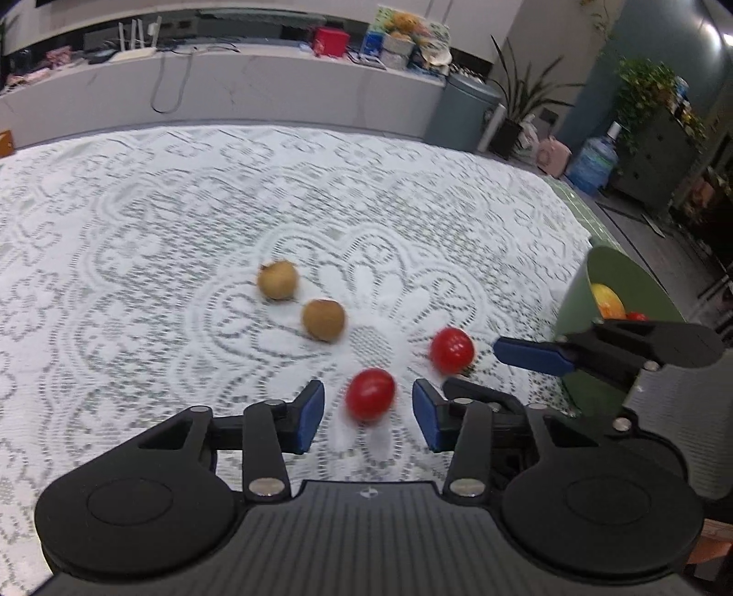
Input: Which way across the photo must the green bowl @ (x=577, y=294) be dragged so that it reaches the red tomato @ (x=369, y=394)? Answer right or left.
Output: Left.
Input: width of the red tomato @ (x=369, y=394) less than 6.3 centimeters? Write 1 for yes and 0 for no.
Output: 1
Input: To get the green bowl @ (x=577, y=294) onto the red tomato @ (x=369, y=394), is the required image direction down or up?
Output: Down.
